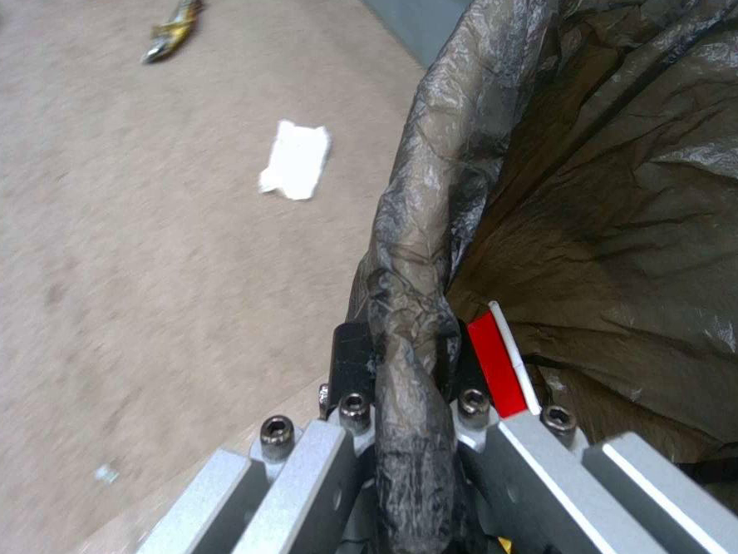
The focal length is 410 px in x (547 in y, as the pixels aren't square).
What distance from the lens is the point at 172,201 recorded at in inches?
25.23

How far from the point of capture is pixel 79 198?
64.2 centimetres

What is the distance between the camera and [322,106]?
2.471 feet

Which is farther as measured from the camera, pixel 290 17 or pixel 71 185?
pixel 290 17

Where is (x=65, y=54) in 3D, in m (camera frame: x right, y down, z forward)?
(-0.625, -0.343, 0.816)

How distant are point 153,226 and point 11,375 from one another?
0.23 metres

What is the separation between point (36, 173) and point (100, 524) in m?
0.49

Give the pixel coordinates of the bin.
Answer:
[612, 185]

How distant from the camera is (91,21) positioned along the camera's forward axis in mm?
865

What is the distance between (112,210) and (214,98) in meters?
0.25

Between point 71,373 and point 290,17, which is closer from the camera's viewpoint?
point 71,373

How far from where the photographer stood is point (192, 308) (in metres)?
0.55

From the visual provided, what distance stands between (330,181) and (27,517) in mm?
496

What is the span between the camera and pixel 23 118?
729 mm

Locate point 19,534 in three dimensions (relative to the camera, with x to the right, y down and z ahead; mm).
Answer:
(-370, 204, 417)

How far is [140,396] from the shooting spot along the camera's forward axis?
1.609 ft

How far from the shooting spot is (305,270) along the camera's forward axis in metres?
0.58
